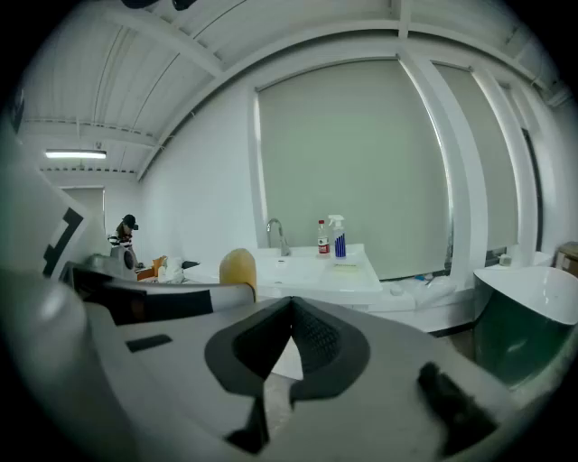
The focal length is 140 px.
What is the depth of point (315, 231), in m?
1.090
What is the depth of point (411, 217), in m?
0.843
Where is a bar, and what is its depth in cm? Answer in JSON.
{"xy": [237, 267], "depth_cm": 11.1}
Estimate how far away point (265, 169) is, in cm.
120.0
